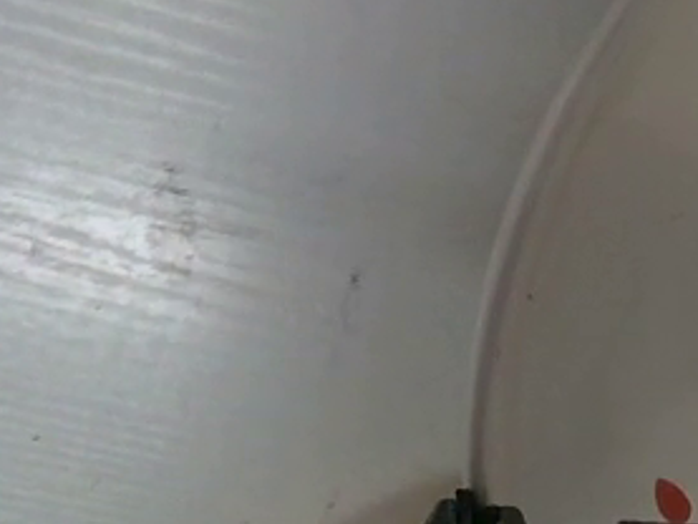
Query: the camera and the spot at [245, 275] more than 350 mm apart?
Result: No
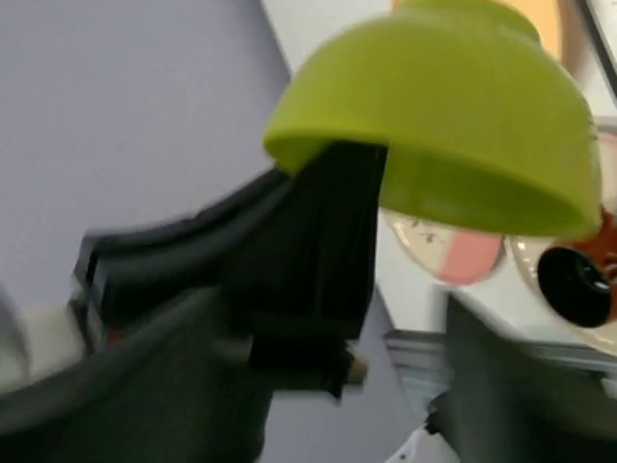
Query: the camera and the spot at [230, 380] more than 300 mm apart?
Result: No
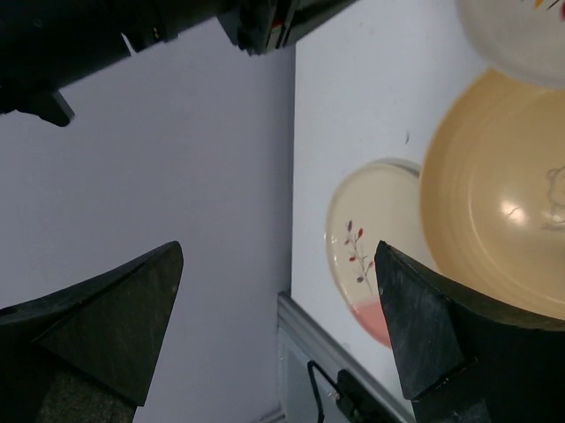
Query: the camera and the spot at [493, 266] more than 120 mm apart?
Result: Yes
